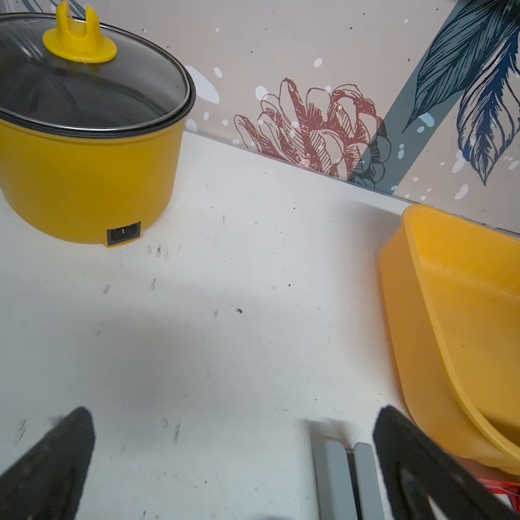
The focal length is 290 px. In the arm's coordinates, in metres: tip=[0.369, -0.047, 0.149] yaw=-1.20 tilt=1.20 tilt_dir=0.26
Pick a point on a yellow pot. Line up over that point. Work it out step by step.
Yellow pot: pixel (85, 176)
Where the gripper would land: (175, 473)
Offset right in the image ~ -0.097 m
Offset up in the image ~ 0.154 m
Image right, in the arm's axes = (cos(yaw), sin(yaw)) = (cos(-1.20), sin(-1.20)) = (0.362, -0.932)
Image up, in the arm's axes = (-sin(yaw), cos(yaw)) = (0.932, 0.362)
Move = offset right * image right + offset up * image up = -0.097 * (0.362, -0.932) + 0.154 * (0.932, 0.362) = (0.108, 0.146) m
Goal = tip + move = (0.369, -0.047) + (0.108, 0.146) = (0.477, 0.099) m
Distance to move = sqrt(0.108**2 + 0.146**2) = 0.182 m
Already lined up (within 0.02 m)? 0.182 >= 0.02, so no
